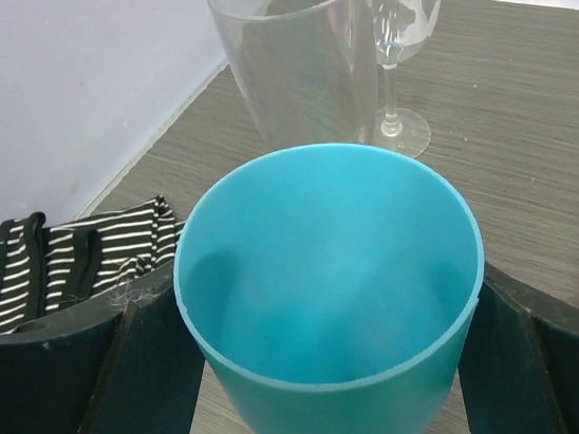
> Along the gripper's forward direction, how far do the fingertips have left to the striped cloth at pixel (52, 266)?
about 8.2 centimeters
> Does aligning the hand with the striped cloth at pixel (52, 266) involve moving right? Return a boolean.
false
